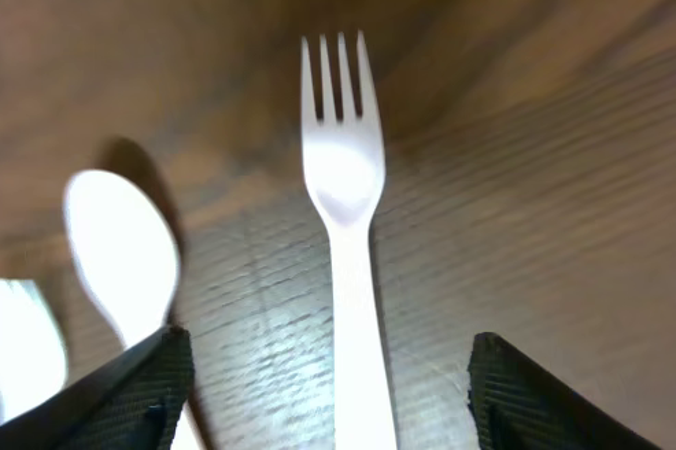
Is the fingertip distance to the white handle at pixel x=364, y=409 shorter than 3.7 inches? (yes/no)
=> Yes.
